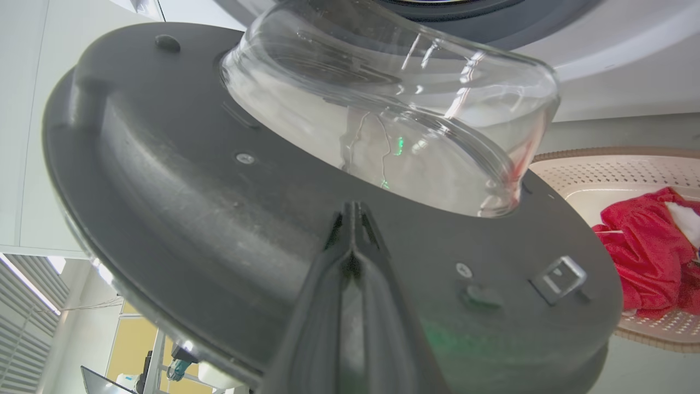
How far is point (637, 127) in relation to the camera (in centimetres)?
42.3

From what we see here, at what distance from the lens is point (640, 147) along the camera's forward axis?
334 mm

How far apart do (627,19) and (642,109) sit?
0.780ft

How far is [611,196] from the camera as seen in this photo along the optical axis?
0.453 meters

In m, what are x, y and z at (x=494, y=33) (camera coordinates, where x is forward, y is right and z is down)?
(0.335, 0.186, -0.203)

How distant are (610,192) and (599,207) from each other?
31mm

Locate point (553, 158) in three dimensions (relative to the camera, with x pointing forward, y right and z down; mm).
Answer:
(434, 338, -57)

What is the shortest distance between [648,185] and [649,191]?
12mm

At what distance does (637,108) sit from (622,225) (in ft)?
0.602

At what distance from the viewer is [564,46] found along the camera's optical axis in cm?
30.6

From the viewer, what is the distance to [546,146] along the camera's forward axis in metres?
0.557

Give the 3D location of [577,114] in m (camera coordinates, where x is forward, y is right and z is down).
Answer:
(0.463, 0.407, -0.141)

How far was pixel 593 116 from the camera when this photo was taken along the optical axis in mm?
460

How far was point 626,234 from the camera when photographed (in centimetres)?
37.3

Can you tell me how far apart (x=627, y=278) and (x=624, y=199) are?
5.87 inches

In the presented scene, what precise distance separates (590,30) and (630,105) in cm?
21.6

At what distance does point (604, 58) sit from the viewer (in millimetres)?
295

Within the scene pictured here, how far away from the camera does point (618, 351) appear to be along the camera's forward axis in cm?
41.4
